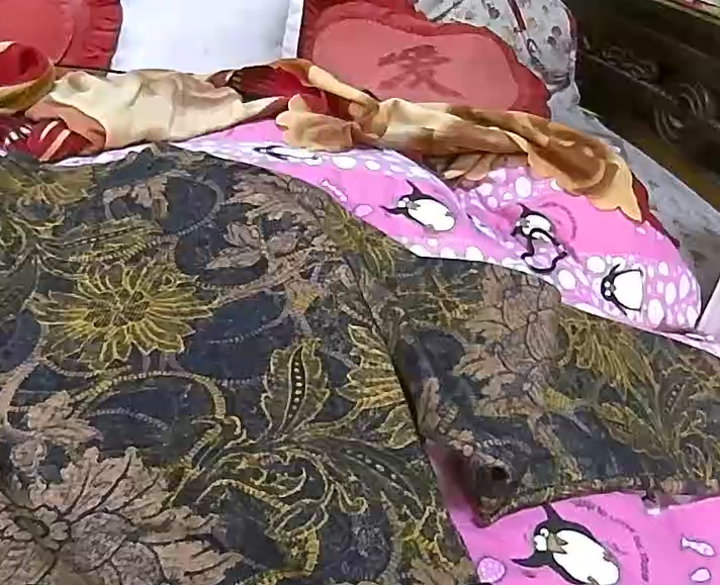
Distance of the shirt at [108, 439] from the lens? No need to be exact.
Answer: 11 inches
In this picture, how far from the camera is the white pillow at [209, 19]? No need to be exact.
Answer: 34 inches
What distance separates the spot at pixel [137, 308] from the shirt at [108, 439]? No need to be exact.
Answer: 3 inches
